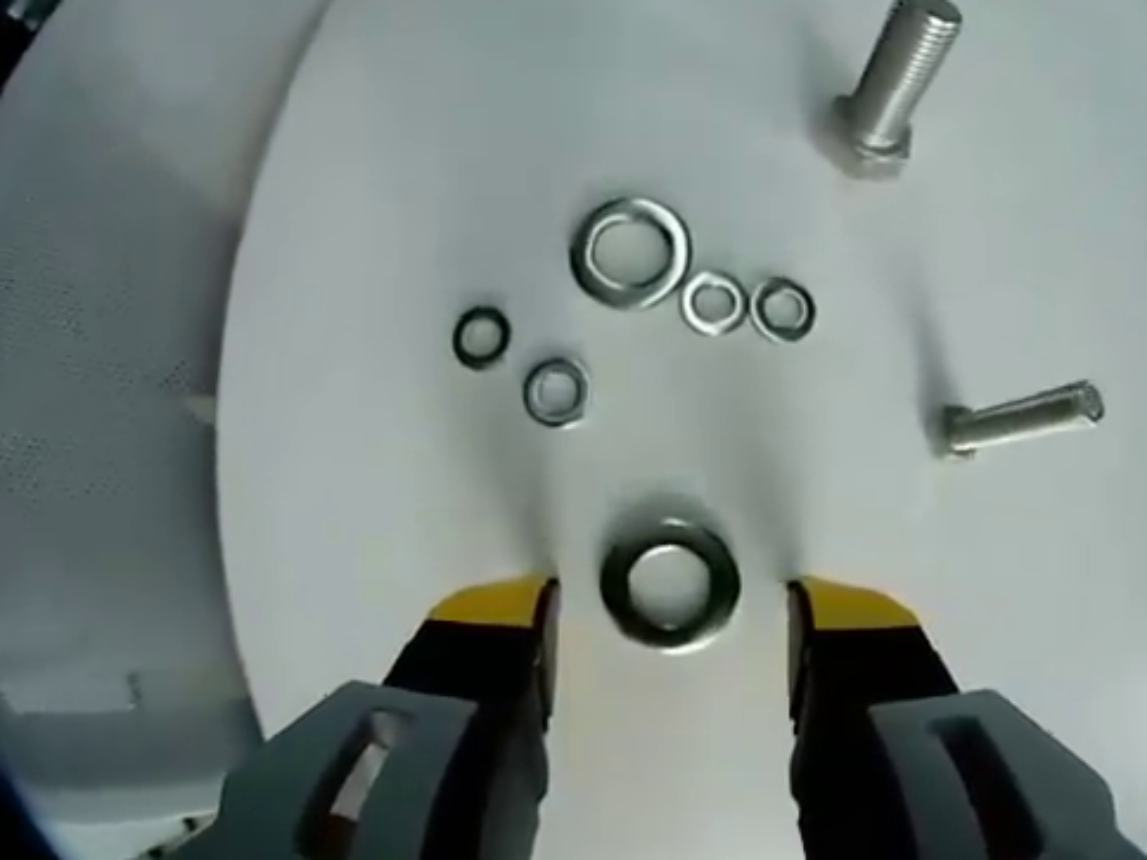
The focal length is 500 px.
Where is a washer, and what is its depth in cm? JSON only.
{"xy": [626, 212], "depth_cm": 14.6}
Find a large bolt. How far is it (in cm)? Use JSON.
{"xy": [923, 24], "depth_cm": 8.8}
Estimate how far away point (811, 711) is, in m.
0.067
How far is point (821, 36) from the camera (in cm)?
16.5
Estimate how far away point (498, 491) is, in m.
0.129
